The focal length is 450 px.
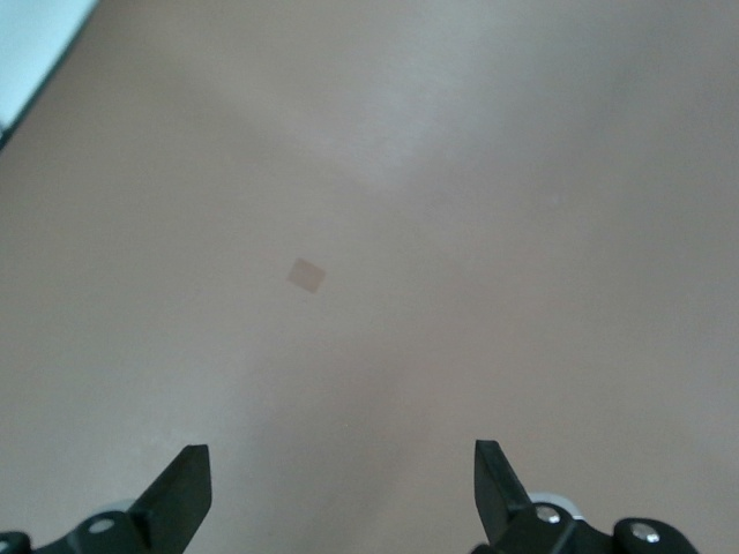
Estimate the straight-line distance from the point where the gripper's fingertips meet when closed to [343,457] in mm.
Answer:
284

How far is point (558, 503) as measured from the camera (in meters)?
0.443

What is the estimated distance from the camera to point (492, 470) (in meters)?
0.127

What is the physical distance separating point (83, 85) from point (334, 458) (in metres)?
0.408

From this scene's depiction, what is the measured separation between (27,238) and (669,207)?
1.964 ft

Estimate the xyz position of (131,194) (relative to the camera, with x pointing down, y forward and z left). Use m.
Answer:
(-0.079, 0.400, 0.218)

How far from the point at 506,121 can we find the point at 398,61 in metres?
0.113

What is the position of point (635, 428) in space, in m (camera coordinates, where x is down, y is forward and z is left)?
(0.146, 0.442, -0.262)

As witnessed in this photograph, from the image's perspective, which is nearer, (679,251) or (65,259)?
(65,259)

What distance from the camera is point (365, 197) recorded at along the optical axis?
412 mm

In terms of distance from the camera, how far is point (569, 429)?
17.25 inches

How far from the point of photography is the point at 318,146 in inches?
16.02

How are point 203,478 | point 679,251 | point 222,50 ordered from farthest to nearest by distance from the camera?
point 679,251, point 222,50, point 203,478

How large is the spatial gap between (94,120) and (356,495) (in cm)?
42.1

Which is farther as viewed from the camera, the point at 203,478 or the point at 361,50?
the point at 361,50

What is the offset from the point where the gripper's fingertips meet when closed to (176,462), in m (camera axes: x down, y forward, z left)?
(-0.007, -0.029, 0.050)

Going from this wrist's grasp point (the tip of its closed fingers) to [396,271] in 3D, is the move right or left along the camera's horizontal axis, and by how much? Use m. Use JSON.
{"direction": "right", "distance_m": 0.032}

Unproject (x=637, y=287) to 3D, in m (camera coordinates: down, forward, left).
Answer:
(0.006, 0.433, -0.258)

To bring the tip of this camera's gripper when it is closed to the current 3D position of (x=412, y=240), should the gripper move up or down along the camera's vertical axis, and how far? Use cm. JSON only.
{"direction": "up", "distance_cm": 10.1}

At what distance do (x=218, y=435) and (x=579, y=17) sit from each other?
516mm

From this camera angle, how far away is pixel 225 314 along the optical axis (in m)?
0.412

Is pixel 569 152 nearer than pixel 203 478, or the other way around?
pixel 203 478

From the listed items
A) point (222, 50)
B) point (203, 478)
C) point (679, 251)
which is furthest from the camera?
point (679, 251)

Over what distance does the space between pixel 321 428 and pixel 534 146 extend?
0.334 m

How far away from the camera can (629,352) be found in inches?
17.19

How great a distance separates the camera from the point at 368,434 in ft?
1.400

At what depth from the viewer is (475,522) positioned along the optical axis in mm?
439
